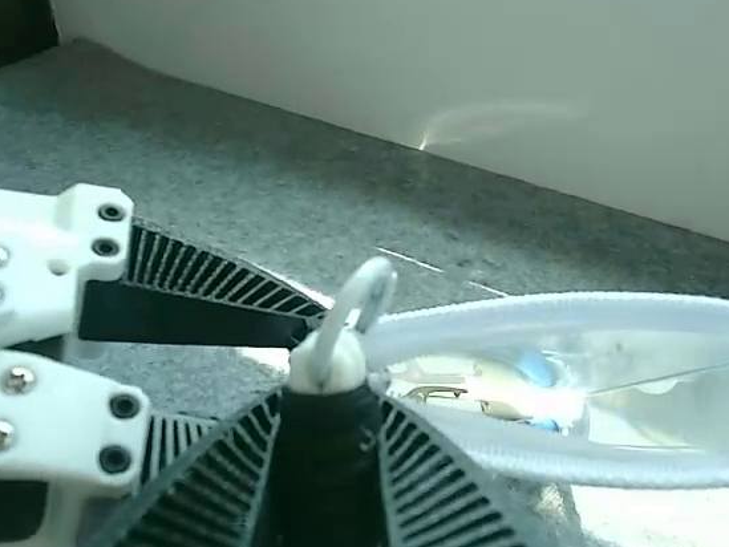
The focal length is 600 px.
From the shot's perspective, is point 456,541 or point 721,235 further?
point 721,235

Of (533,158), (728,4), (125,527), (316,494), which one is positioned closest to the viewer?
(125,527)

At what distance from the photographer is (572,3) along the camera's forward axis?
1.398 feet

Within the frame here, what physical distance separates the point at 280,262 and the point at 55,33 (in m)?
0.465

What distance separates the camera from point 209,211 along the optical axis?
463 millimetres

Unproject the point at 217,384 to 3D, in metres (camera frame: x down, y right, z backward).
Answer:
(0.063, -0.083, -0.340)

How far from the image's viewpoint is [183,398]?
0.331 meters

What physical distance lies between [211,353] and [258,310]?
0.645 feet

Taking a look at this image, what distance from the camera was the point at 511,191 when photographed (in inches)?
19.88

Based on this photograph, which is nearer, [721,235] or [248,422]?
[248,422]

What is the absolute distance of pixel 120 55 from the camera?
65.7cm

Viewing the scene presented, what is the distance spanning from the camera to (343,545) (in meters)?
0.109

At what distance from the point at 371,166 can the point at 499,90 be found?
0.123 metres

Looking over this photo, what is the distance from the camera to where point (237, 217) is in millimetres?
460

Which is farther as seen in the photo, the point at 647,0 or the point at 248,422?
the point at 647,0

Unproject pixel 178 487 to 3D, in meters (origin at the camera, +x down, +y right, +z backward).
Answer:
(0.033, -0.028, -0.092)

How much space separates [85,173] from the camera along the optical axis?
49.5 cm

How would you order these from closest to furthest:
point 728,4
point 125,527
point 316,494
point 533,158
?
point 125,527 → point 316,494 → point 728,4 → point 533,158

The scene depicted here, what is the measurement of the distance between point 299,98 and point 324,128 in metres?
0.038

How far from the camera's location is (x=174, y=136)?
546 mm

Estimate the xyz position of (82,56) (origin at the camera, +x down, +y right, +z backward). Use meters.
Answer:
(-0.237, -0.308, -0.664)

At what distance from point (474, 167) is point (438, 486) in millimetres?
461

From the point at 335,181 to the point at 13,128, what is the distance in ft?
0.967
